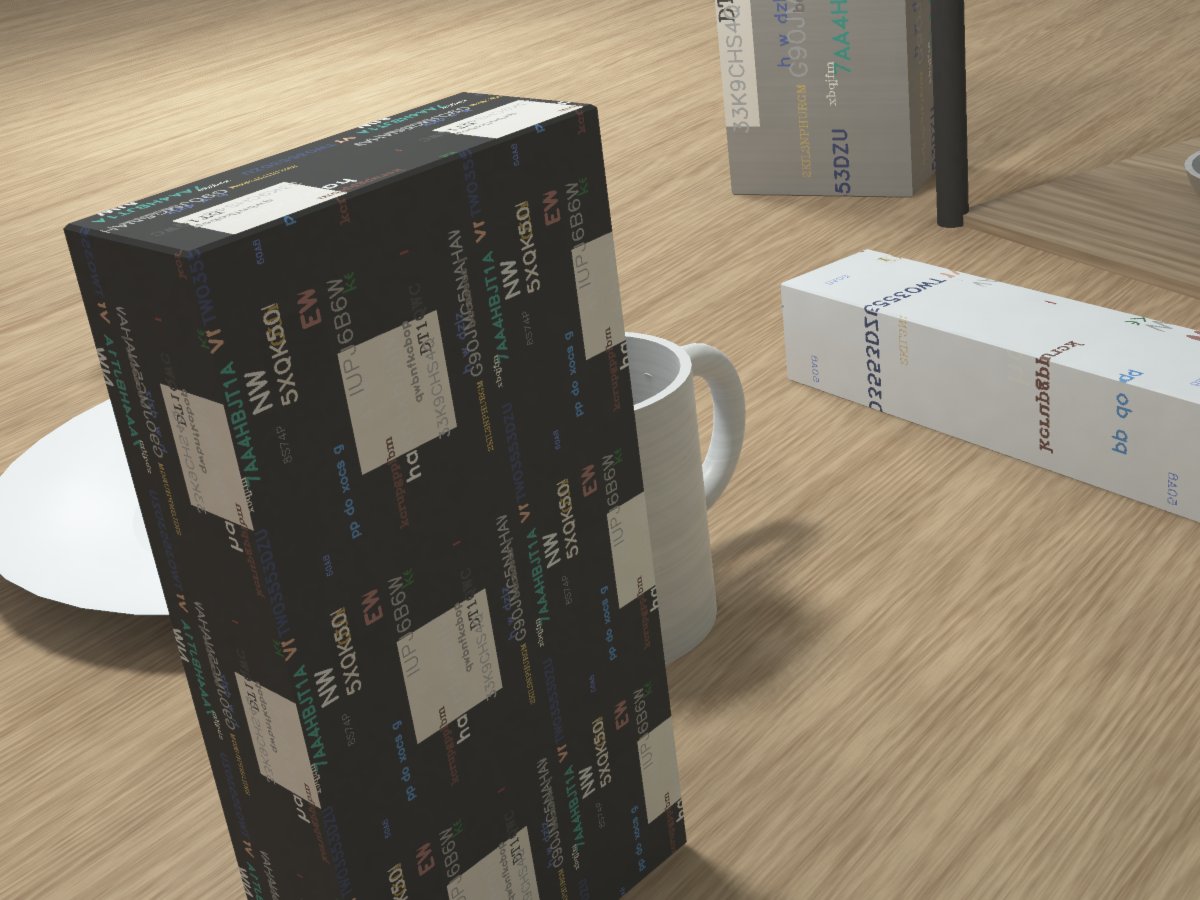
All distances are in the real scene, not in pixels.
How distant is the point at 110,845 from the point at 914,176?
1.796 ft

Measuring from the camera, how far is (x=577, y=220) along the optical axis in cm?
30.2

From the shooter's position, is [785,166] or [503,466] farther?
[785,166]

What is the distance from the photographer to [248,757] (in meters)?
0.299

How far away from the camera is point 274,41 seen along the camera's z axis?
1467 mm

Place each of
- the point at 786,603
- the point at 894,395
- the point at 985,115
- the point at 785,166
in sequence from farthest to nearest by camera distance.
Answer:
the point at 985,115
the point at 785,166
the point at 894,395
the point at 786,603

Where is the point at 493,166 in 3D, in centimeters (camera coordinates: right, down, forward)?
(-1.9, -5.1, 28.4)

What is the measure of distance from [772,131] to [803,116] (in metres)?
0.019

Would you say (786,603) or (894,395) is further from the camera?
(894,395)

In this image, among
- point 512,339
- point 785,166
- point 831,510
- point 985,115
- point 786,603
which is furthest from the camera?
point 985,115

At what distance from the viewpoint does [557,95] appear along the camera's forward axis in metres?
1.118

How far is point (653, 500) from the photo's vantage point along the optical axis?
0.424m

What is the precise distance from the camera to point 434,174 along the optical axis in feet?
0.899

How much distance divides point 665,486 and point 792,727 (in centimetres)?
7.2

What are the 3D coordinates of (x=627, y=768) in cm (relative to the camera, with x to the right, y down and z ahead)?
(0.6, 7.0, 35.0)

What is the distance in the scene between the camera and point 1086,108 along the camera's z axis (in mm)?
918

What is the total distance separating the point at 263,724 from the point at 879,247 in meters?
0.513

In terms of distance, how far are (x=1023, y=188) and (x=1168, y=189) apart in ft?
0.240

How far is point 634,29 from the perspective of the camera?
4.286ft

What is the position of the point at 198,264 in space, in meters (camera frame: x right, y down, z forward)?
(-0.062, -0.028, 0.243)

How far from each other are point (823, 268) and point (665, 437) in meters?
0.208

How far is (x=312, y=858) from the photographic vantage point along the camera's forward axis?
0.297 metres

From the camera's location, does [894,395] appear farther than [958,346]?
Yes
